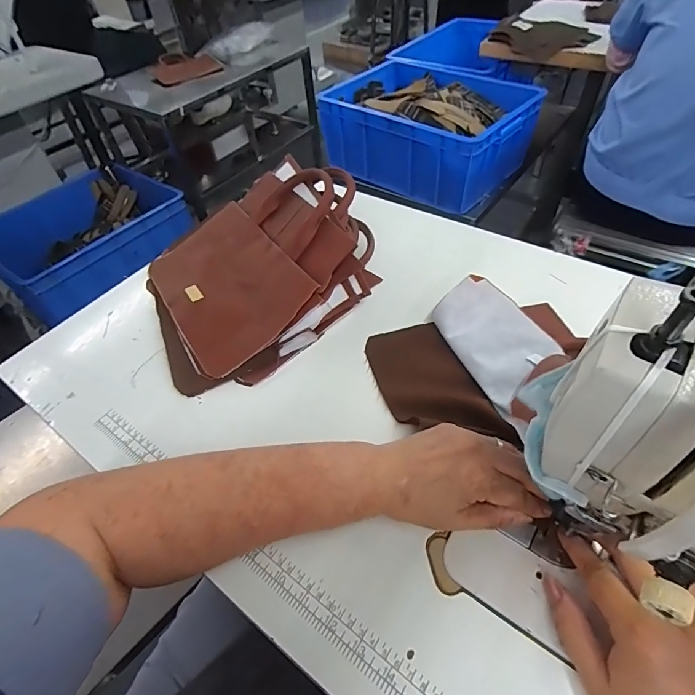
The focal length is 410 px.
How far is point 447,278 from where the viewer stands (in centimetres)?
53.5

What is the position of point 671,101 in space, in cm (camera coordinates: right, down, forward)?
(59.5, -45.3, 75.4)

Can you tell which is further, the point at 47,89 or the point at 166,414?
the point at 47,89

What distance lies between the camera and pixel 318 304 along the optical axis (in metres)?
0.46

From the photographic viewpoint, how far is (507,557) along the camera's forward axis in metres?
0.32

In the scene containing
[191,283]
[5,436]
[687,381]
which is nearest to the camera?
[687,381]

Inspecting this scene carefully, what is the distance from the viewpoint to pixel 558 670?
0.27m

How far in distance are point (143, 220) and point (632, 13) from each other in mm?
1346

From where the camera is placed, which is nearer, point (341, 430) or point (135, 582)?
point (135, 582)

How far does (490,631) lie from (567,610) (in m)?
0.05

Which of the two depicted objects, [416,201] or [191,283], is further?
[416,201]

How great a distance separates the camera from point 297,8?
2240 mm

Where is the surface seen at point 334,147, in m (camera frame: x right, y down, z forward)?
(-0.039, -0.587, 1.202)

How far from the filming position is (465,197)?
102.5cm

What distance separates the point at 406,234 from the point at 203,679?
53.4 centimetres

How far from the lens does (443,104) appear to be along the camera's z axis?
1.04m

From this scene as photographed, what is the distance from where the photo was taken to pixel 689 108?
73.9cm

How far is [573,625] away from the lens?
27.2 centimetres

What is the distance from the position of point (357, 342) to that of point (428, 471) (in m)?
0.19

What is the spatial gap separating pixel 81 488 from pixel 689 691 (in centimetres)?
37.5

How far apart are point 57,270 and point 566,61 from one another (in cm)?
150.1

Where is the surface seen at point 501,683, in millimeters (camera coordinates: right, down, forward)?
(101, 221, 270)

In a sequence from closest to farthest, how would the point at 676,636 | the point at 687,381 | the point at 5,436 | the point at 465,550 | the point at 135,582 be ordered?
1. the point at 687,381
2. the point at 676,636
3. the point at 135,582
4. the point at 465,550
5. the point at 5,436
